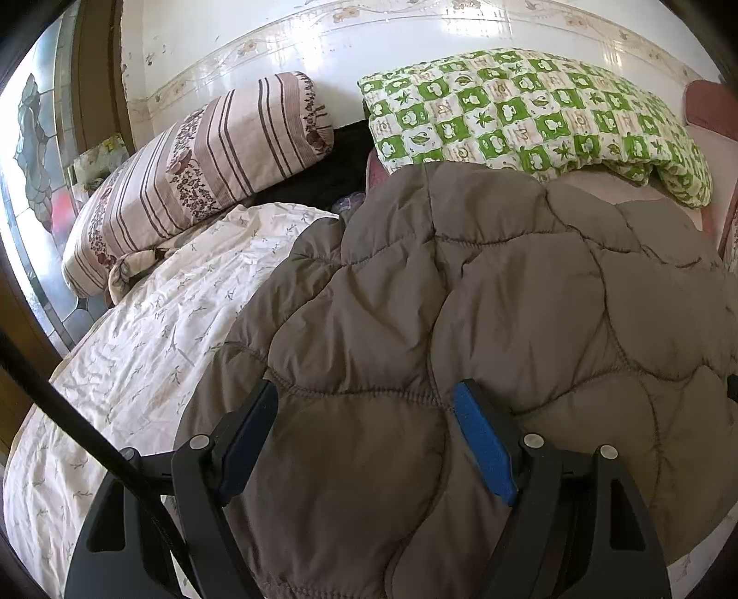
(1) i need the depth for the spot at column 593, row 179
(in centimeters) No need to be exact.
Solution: About 31 cm
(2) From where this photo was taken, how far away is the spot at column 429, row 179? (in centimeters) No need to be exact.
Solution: About 19 cm
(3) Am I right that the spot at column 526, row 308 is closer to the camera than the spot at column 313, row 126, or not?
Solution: Yes
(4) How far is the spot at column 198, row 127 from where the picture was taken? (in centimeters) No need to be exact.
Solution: About 40 cm
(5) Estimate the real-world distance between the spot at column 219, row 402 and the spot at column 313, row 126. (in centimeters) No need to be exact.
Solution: About 44 cm
